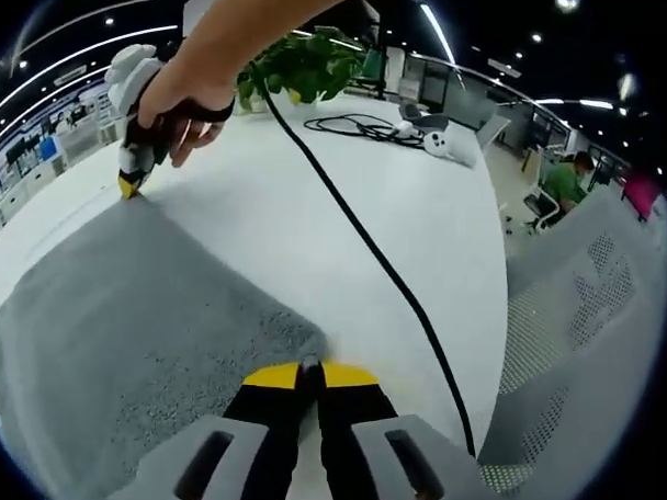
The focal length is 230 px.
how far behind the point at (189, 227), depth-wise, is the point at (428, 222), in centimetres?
5.1 centimetres
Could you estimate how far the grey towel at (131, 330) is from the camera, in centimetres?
10.6 centimetres
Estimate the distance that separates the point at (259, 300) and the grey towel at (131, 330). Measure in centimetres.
9.9 centimetres
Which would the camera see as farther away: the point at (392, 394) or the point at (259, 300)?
the point at (259, 300)
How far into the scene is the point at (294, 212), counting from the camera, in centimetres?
23.5 centimetres
